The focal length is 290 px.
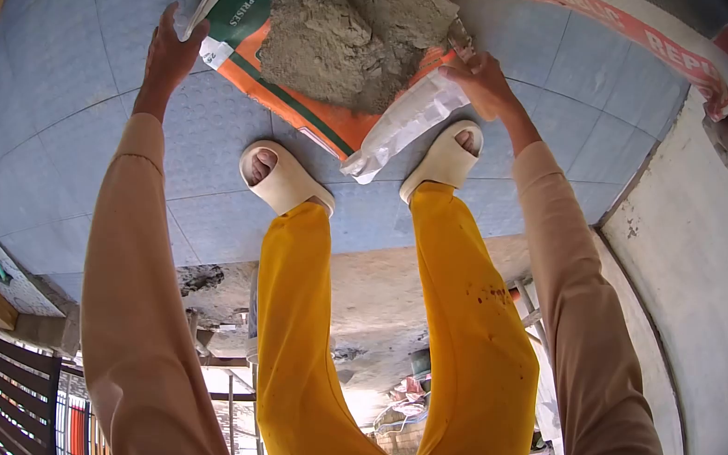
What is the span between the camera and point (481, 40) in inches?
16.24

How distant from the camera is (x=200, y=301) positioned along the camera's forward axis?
111.4 centimetres

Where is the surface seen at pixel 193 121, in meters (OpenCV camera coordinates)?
(-0.313, -0.201, 0.435)

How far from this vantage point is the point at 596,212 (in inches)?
42.71

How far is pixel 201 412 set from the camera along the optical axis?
0.514ft

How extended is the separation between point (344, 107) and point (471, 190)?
460 mm

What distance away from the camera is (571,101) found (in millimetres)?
549

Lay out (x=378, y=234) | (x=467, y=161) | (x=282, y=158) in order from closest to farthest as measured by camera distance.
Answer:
(x=282, y=158) < (x=467, y=161) < (x=378, y=234)

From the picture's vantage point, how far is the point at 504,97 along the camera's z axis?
33.2cm

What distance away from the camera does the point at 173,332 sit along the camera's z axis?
0.532 feet

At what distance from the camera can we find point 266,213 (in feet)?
2.303

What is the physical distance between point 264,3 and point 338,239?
0.644 metres

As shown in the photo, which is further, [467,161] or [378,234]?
[378,234]

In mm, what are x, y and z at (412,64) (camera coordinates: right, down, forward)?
(86, -284, 434)

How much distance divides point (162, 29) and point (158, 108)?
117 mm

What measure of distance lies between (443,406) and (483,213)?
2.087ft

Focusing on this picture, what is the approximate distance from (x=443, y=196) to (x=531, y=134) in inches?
10.52

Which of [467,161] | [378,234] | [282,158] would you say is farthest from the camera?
[378,234]

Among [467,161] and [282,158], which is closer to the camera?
[282,158]

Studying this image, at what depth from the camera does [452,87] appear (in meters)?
0.451

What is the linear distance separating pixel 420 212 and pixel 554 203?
33.6 cm

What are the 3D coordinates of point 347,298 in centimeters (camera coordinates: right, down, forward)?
(-8.0, 34.8, 136.6)
